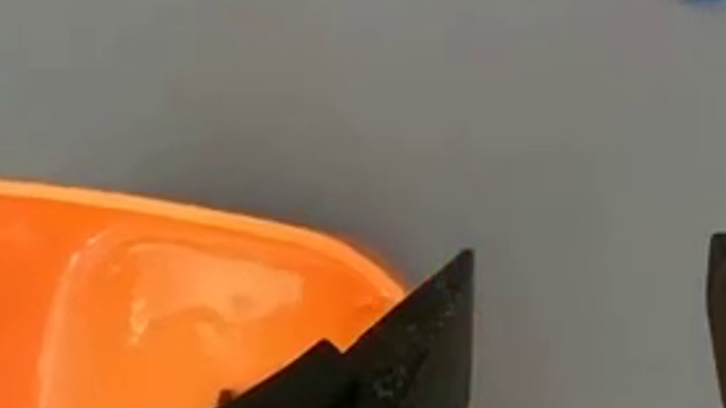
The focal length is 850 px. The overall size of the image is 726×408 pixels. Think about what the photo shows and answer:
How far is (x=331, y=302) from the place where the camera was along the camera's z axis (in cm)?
19.6

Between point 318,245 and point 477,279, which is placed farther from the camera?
point 477,279

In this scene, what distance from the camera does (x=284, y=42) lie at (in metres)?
0.196

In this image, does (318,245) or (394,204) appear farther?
(394,204)

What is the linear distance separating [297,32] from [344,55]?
0.040 ft

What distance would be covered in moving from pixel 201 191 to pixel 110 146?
0.024 metres

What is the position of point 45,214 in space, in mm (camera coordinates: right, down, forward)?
(-57, 1, 166)

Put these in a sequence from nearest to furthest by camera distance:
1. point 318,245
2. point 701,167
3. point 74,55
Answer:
point 318,245, point 701,167, point 74,55

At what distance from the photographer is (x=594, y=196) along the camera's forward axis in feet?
0.618

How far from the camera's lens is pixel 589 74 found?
185 millimetres

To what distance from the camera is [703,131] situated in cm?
18.3

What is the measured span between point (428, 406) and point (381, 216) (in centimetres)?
12.3

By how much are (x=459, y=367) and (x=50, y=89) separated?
150mm

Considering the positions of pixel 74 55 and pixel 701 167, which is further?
pixel 74 55

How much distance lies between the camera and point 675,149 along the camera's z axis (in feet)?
0.604

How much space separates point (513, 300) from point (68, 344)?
10.1 centimetres

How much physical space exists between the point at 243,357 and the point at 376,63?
73mm

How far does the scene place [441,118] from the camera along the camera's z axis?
19.2 centimetres

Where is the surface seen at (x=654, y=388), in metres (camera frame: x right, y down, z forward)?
(0.067, 0.043, 0.191)

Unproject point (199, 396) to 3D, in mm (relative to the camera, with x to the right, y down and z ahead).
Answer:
(-36, 43, 203)

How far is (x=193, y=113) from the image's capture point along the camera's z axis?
20.1cm

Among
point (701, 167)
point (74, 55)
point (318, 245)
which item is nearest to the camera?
point (318, 245)

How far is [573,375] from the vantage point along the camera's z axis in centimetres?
19.4
